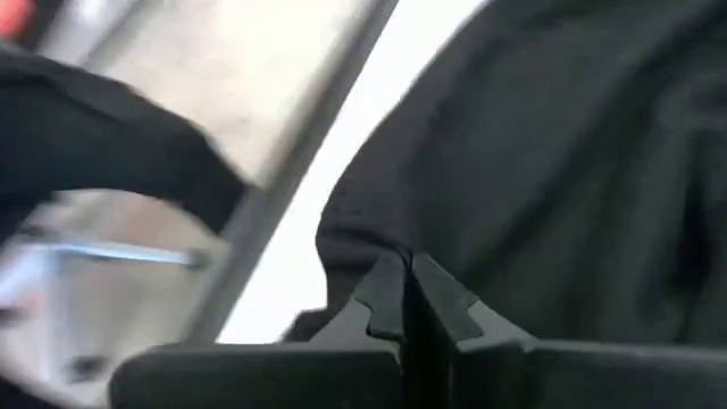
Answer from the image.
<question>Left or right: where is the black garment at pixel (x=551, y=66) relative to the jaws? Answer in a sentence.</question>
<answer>With respect to the fingers, the black garment at pixel (x=551, y=66) is located on the right.</answer>
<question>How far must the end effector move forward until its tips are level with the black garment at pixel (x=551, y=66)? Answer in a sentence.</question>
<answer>The remaining forward travel before the fingers are even with the black garment at pixel (x=551, y=66) is 8.2 cm.</answer>
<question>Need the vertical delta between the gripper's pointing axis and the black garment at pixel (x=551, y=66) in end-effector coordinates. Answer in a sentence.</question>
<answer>The up/down offset of the black garment at pixel (x=551, y=66) from the tool axis, in the gripper's own frame, is 5.7 cm up.</answer>
